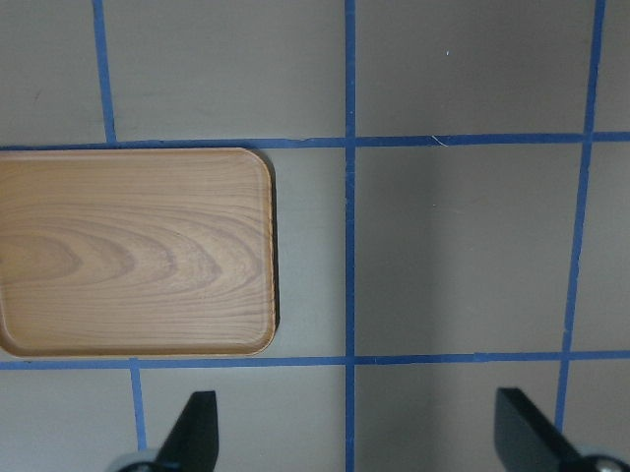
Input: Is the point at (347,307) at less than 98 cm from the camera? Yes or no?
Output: Yes
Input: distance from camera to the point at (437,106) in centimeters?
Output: 46.1 cm
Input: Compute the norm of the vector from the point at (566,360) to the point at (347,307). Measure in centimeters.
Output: 25.6 cm
